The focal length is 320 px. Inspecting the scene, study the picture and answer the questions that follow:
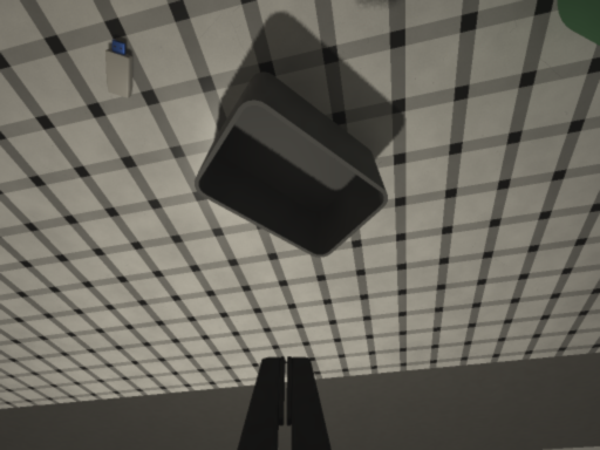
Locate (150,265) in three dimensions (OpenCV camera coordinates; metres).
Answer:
(-0.161, 0.044, 0.342)

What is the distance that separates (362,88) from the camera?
22.4cm

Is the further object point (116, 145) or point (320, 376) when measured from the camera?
point (320, 376)

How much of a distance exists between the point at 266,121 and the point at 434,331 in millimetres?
349

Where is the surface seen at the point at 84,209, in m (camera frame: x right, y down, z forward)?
(-0.199, -0.015, 0.294)

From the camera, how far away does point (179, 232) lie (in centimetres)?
31.2

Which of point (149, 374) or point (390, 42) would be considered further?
point (149, 374)

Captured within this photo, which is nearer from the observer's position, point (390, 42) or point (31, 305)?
point (390, 42)

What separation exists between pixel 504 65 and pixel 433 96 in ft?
0.16

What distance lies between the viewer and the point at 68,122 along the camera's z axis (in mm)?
241

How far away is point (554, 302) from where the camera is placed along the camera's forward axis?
1.246 feet

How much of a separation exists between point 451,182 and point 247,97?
0.19m

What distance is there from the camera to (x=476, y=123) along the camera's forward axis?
0.788ft

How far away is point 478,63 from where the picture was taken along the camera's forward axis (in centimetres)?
21.4

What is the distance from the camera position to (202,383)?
52.2cm

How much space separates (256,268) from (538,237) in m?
0.29

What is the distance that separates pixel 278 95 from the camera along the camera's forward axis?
0.20 m
